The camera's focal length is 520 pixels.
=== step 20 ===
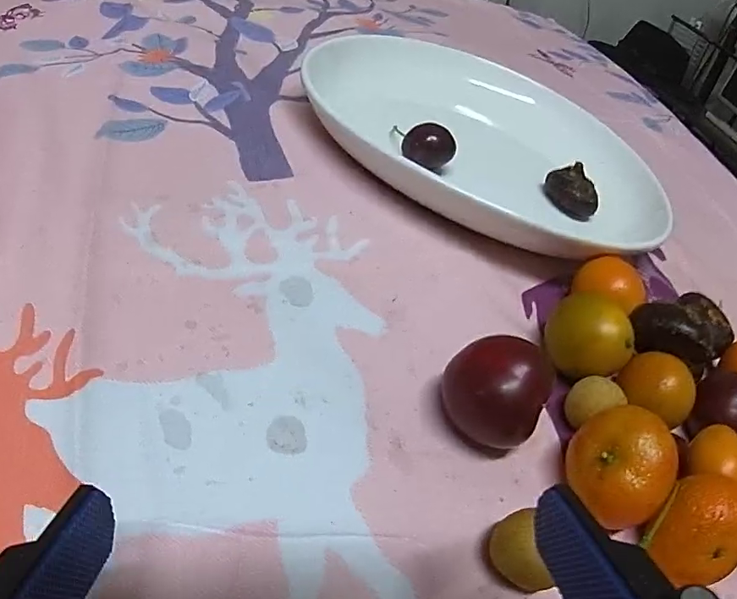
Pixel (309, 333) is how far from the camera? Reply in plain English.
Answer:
Estimated at 19.6 centimeters.
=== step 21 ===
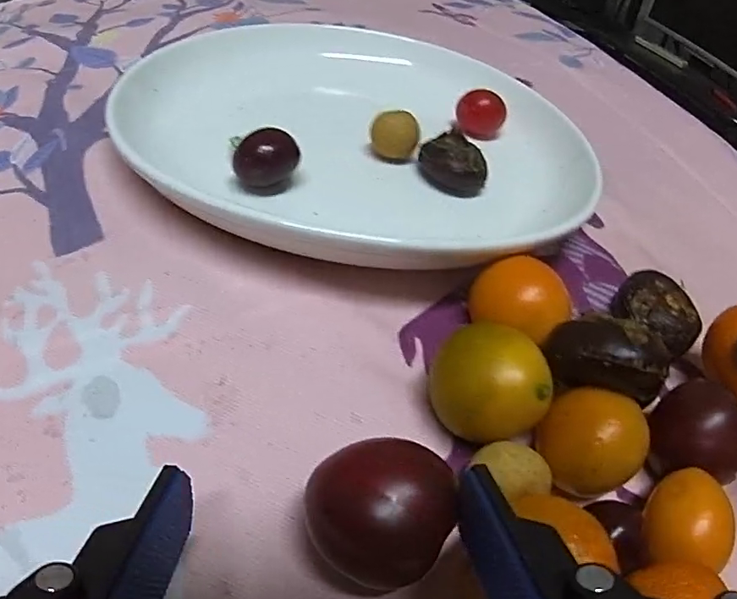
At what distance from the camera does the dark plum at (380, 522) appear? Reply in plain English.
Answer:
11.0 centimeters or so.
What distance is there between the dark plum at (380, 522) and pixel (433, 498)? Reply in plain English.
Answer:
I'd say 1.4 centimeters.
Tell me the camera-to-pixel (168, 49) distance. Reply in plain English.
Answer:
27.2 centimeters.
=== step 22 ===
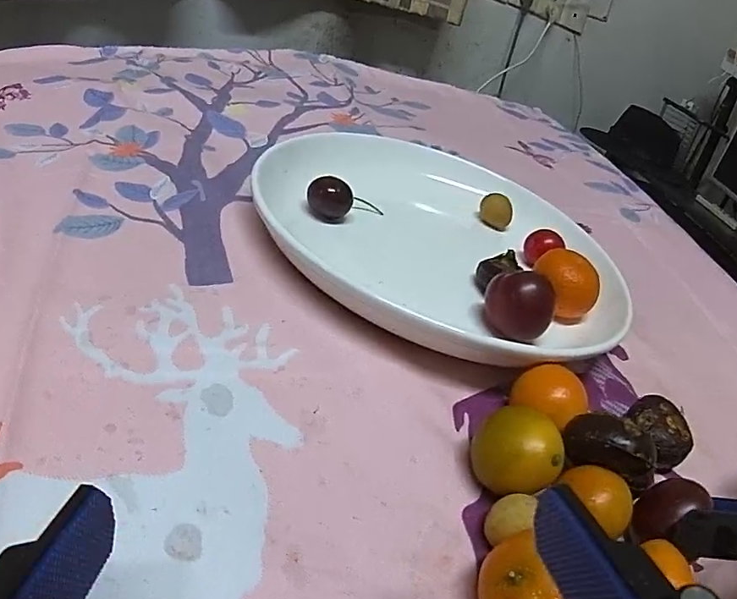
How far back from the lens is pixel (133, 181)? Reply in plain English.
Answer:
Around 32.6 centimeters.
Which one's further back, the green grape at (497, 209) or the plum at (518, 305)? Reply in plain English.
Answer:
It's the green grape.
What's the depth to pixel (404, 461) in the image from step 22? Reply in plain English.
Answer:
Looks like 20.5 centimeters.
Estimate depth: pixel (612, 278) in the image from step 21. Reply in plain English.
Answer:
It's roughly 23.9 centimeters from the lens.
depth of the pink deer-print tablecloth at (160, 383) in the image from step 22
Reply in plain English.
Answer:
Roughly 20.2 centimeters from the viewpoint.
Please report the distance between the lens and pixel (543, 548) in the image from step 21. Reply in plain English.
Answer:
Roughly 8.4 centimeters.
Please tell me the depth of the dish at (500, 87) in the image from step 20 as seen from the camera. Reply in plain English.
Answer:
40.4 centimeters or so.
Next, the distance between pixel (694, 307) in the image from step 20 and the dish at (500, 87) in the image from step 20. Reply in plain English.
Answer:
About 24.6 centimeters.
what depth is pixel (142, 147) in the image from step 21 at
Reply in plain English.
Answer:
Close to 21.7 centimeters.
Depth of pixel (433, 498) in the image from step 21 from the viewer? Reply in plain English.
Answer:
About 11.6 centimeters.
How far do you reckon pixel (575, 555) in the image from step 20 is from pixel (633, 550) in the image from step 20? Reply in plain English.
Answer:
1.2 centimeters or so.
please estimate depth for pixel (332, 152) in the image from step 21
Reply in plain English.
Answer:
26.1 centimeters.
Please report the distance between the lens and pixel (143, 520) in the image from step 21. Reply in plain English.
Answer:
Close to 8.7 centimeters.
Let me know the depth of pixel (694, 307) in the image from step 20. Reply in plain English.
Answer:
I'd say 25.2 centimeters.
